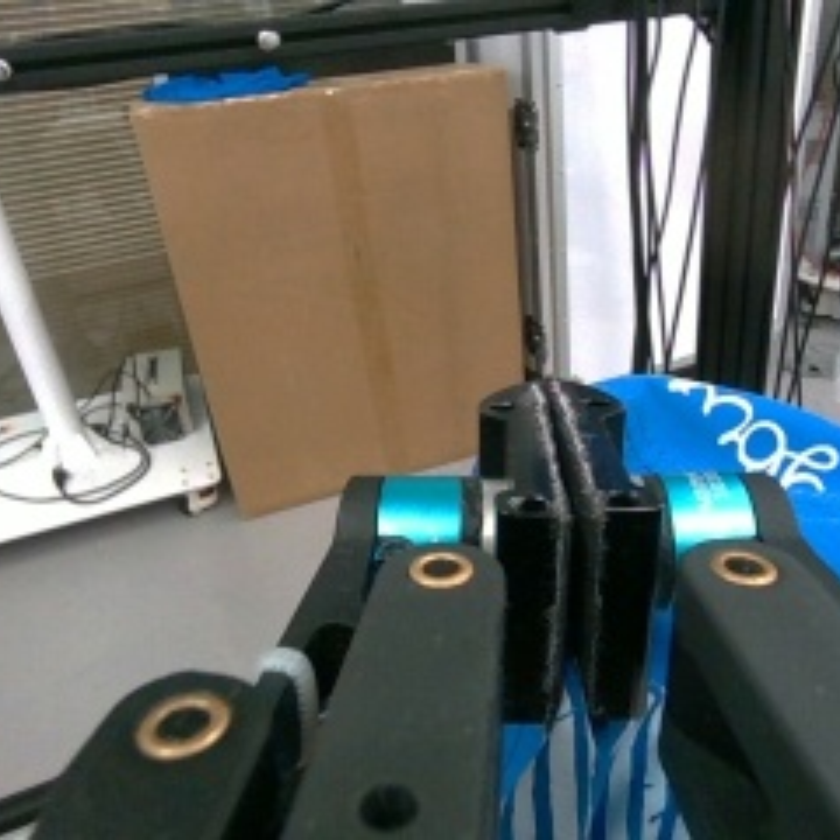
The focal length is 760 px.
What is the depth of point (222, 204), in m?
1.462
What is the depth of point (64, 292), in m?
2.054
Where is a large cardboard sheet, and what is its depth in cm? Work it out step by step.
Pixel: (337, 264)
Edge pixels: (184, 312), (516, 264)
Size in the image = sqrt((516 - 184)^2 + (312 - 264)^2) = 335 px
Actual size: about 72.2 cm
Distance from the camera = focal length * actual size / size in the image = 760 * 72.2 / 335 = 163.8 cm
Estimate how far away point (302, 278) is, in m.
1.577
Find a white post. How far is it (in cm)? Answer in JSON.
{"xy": [5, 264], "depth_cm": 160.1}
